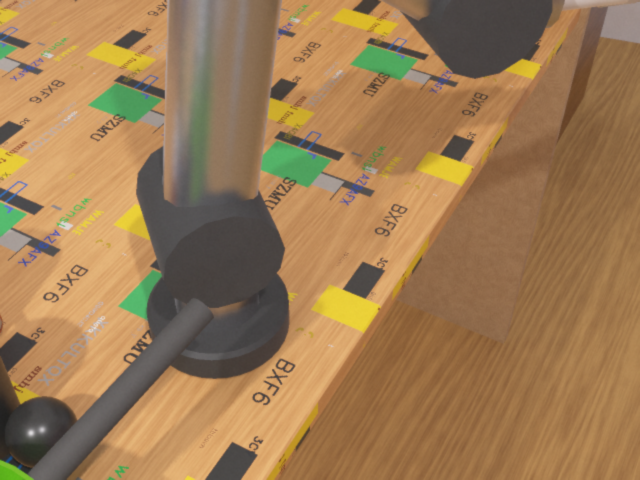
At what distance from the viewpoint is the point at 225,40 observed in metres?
0.55

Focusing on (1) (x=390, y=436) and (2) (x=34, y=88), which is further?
(1) (x=390, y=436)

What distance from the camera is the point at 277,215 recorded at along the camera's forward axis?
0.91m

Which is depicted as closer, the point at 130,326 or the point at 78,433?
the point at 78,433

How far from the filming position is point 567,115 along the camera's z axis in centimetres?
223.9

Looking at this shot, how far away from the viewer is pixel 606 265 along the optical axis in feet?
6.36

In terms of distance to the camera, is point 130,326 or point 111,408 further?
point 130,326

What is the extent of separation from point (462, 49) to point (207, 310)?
0.914 feet

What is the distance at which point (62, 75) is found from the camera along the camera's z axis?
1093 millimetres

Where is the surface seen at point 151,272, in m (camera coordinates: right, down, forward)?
(-0.168, 0.032, 0.847)

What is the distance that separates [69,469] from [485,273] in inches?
47.79

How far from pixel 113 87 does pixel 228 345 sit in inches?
18.79

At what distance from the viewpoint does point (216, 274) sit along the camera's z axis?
2.206 feet

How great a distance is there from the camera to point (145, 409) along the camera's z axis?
73.2 cm

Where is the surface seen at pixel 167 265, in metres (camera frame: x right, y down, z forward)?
(-0.116, 0.019, 0.647)

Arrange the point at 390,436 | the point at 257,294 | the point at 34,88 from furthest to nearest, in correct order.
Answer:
the point at 390,436, the point at 34,88, the point at 257,294

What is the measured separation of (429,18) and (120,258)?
1.329ft

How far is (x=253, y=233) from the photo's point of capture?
25.83 inches

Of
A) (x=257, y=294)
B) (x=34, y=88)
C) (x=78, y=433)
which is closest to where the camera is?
(x=78, y=433)

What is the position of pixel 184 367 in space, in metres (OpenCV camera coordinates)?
(-0.120, 0.113, 0.748)

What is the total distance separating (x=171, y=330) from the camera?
61.5cm

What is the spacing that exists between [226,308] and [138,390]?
0.490 feet

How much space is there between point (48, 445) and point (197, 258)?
0.611 ft
